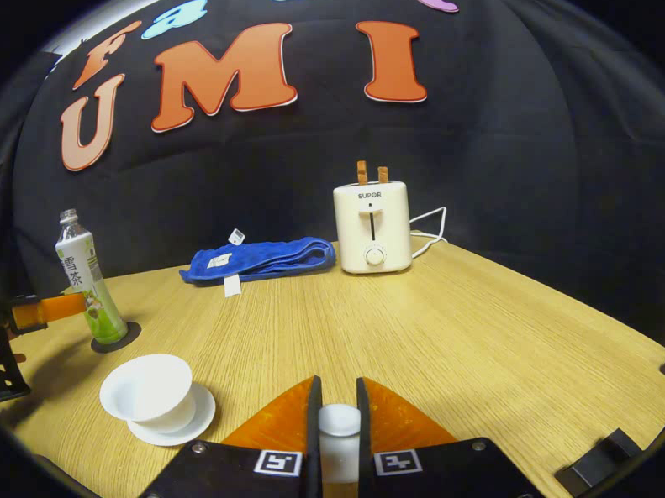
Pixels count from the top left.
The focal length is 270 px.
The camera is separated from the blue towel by 52.3 cm.
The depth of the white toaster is 42.4 cm.
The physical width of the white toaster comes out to 12.2 cm.
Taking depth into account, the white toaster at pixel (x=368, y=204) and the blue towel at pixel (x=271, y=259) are 22.6 cm apart.
